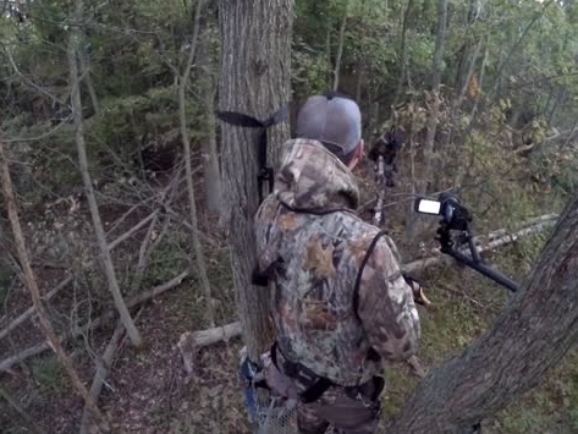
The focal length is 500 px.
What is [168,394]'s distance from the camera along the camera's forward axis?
6.09m

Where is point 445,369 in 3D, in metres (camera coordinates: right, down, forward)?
(0.90, 0.87, 2.80)

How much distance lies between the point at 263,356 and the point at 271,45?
1.97 meters

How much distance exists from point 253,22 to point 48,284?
276 inches

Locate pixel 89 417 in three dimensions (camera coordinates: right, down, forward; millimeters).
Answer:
(-2265, 2291, 5913)

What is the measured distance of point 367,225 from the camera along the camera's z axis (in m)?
2.24

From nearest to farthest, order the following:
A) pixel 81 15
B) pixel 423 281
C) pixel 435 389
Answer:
1. pixel 435 389
2. pixel 81 15
3. pixel 423 281

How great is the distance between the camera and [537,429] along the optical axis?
4.37 m

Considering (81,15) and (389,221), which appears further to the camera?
(389,221)

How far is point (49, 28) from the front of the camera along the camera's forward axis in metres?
7.64

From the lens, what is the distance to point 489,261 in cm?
655

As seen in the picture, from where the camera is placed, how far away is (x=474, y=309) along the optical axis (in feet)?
20.4

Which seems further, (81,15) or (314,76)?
(314,76)

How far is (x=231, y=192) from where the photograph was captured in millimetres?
3040

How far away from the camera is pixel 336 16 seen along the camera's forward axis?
23.7ft

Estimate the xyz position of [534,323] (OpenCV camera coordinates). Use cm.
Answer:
(117, 51, 231)

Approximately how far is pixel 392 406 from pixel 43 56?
278 inches

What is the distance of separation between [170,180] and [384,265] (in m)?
6.82

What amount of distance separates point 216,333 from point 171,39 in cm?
372

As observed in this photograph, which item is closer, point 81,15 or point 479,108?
point 81,15

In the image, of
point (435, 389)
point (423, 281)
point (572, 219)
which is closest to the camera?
point (572, 219)

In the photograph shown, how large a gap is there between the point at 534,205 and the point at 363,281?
18.8 ft

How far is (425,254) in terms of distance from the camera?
21.8 ft
